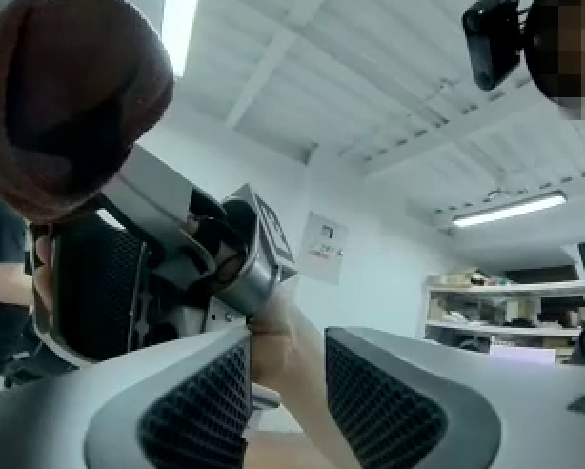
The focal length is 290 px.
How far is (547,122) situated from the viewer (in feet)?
5.33

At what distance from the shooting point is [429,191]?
3.22 m

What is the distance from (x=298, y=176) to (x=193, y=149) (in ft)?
3.53

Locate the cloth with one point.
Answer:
[67,98]

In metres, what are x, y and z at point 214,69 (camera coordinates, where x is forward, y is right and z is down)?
(2.018, -0.637, -1.309)

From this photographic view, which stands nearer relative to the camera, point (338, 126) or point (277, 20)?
point (277, 20)

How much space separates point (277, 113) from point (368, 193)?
4.398 ft

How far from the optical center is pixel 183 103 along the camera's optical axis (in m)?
2.32

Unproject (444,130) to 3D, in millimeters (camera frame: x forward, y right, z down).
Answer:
(2006, 1211, -781)

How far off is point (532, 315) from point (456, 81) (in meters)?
2.57

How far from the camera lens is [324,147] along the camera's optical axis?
9.316ft

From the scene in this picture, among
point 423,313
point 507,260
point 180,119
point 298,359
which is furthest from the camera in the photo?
point 507,260

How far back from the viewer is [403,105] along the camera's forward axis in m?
1.94

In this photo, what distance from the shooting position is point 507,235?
3249 millimetres

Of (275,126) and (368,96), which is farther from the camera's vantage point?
(275,126)

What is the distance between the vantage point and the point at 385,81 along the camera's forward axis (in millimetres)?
1741

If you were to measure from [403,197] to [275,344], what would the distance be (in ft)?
11.65

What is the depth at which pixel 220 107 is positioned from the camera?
2463mm
